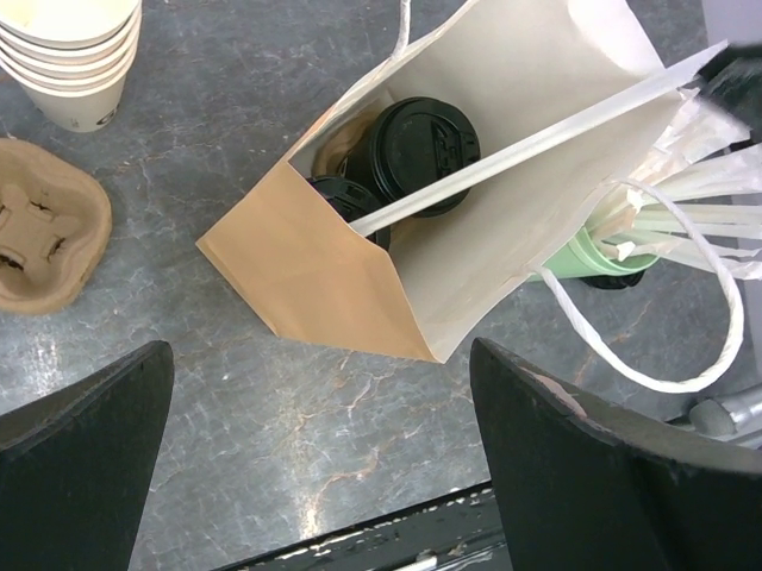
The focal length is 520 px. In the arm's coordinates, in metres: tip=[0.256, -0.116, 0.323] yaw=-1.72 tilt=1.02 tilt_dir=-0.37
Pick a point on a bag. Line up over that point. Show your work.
Bag: at (547, 68)
Where the gripper would land: (197, 344)
Gap right in the picture ≈ 0.184 m
Gap up in the picture ≈ 0.171 m
Picture right, in the arm's axes = (cos(yaw), sin(yaw)) = (cos(-1.72), sin(-1.72)) = (-0.149, -0.989)
Picture up, in the arm's axes = (-sin(yaw), cos(yaw)) = (0.989, -0.149)
Move = gap right * picture right + gap up * picture up = 0.184 * (-0.149, -0.989) + 0.171 * (0.989, -0.149) = (0.142, -0.207) m
Goal = tip + move = (0.256, -0.116) + (0.142, -0.207) = (0.398, -0.323) m
Length of the move = sqrt(0.142^2 + (-0.207)^2) = 0.251 m
Already lined up (within 0.02 m)? 0.251 >= 0.02, so no
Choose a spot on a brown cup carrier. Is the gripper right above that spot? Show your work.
Brown cup carrier: at (0, 211)
Where the gripper would land: (197, 344)
Gap right in the picture ≈ -0.145 m
Gap up in the picture ≈ 0.097 m
Picture right, in the arm's axes = (cos(yaw), sin(yaw)) = (cos(-1.72), sin(-1.72)) = (-0.149, -0.989)
Picture up, in the arm's axes = (-sin(yaw), cos(yaw)) = (0.989, -0.149)
Move = gap right * picture right + gap up * picture up = -0.145 * (-0.149, -0.989) + 0.097 * (0.989, -0.149) = (0.118, 0.129) m
Goal = tip + move = (0.256, -0.116) + (0.118, 0.129) = (0.374, 0.013) m
Length of the move = sqrt(0.118^2 + 0.129^2) = 0.175 m
Lined up (within 0.02 m)? 0.175 >= 0.02, so no
